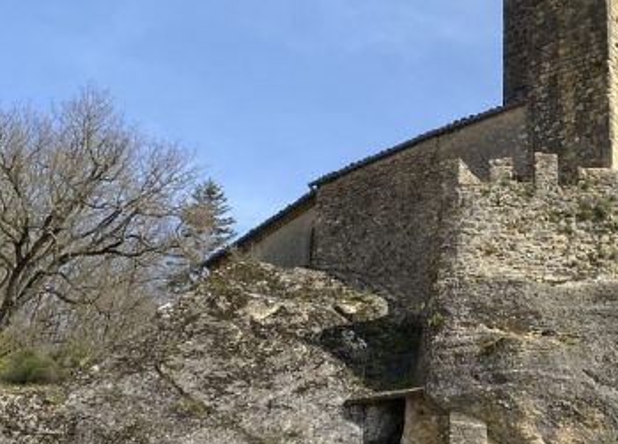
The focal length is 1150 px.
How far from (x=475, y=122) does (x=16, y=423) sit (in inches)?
544

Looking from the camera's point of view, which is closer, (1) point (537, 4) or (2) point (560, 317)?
(2) point (560, 317)

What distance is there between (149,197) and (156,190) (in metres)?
0.36

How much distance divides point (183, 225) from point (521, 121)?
1354cm

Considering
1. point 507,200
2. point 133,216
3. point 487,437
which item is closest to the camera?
point 487,437

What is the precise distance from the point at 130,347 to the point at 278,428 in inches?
184

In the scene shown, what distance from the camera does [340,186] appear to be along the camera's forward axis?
107 feet

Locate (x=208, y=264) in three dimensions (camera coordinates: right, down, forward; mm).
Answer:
(-3218, 1389, 37565)

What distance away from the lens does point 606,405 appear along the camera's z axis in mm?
21679

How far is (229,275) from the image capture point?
28.8 metres

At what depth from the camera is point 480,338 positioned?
75.5 ft

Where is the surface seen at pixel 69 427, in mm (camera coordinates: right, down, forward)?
(-4956, 4290, 24299)

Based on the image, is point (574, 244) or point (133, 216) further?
point (133, 216)

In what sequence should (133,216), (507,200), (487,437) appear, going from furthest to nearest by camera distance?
1. (133,216)
2. (507,200)
3. (487,437)

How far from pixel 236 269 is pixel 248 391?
16.8 ft

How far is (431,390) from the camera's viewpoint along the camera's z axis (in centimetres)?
2248

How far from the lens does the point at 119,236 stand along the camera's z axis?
3674cm

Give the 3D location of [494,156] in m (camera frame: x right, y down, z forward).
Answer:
(4.79, -1.70, 29.55)

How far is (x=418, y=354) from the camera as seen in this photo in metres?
25.6

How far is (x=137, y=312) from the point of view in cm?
3812

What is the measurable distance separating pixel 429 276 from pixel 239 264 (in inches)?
190

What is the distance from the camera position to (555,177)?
26.3 m
